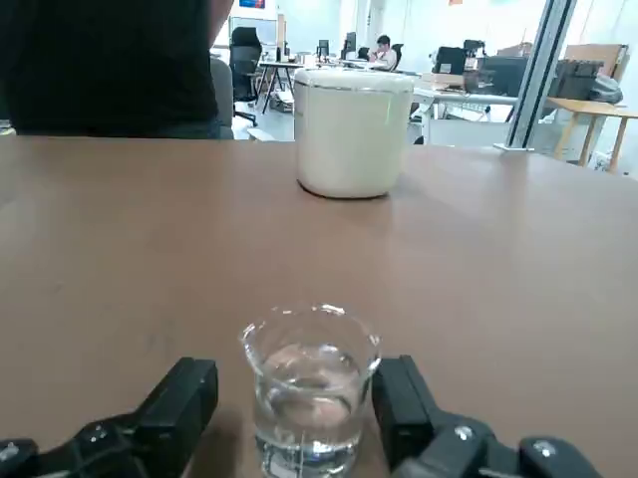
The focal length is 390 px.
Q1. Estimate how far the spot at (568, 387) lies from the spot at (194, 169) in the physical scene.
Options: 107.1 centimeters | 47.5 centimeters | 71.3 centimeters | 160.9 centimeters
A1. 47.5 centimeters

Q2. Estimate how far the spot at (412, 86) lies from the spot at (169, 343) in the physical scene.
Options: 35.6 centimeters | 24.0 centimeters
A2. 35.6 centimeters

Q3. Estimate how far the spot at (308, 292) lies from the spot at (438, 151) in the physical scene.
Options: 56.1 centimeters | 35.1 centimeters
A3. 56.1 centimeters

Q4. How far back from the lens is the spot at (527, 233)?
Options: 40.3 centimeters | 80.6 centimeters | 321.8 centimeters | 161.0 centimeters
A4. 40.3 centimeters

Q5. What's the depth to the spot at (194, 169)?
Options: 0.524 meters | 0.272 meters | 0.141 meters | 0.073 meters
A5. 0.524 meters

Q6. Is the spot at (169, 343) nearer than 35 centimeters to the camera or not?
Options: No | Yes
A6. Yes

